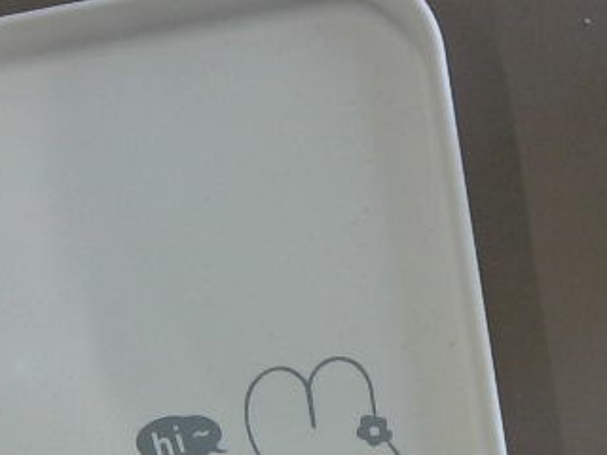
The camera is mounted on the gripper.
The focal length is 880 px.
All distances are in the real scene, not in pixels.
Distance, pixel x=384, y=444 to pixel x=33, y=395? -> Straight line: 11.8 cm.
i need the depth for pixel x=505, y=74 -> Maybe 26.5 cm.
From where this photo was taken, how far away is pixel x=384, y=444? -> About 27.2 cm from the camera.
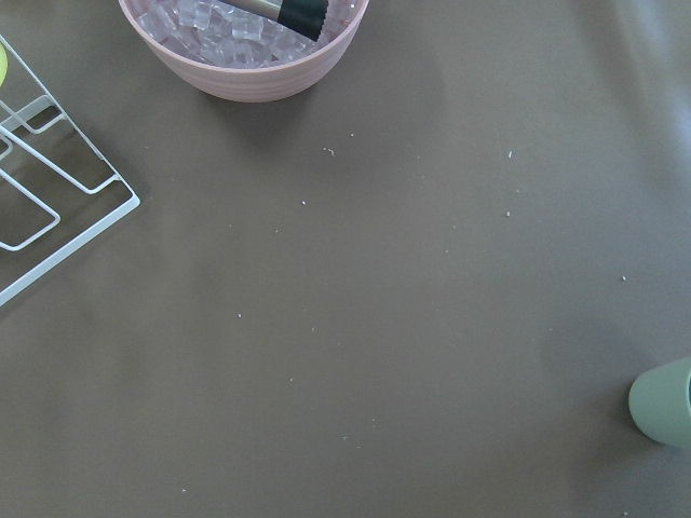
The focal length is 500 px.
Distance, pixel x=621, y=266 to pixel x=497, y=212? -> Straight line: 11.7 cm.
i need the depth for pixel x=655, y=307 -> Maybe 43.0 cm.
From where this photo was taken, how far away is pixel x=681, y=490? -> About 38.8 cm from the camera.
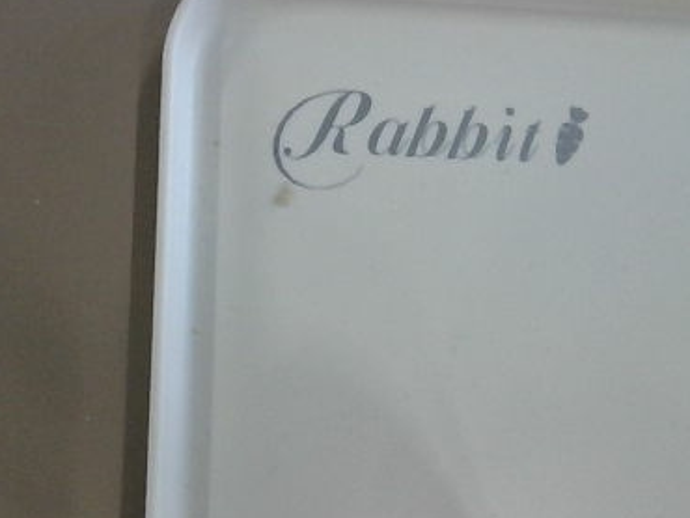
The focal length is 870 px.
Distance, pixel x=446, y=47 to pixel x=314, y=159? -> Straight line: 4.9 cm.
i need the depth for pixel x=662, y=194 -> Maybe 24.8 cm.
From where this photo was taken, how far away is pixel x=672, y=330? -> About 24.3 cm from the camera.
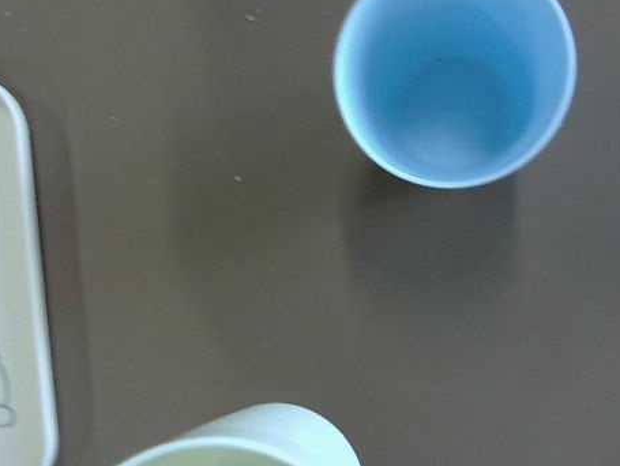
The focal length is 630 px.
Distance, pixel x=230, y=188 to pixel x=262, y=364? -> Straight line: 9.0 cm.
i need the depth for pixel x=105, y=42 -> Maybe 33.6 cm.
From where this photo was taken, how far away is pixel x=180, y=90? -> About 32.6 cm from the camera.
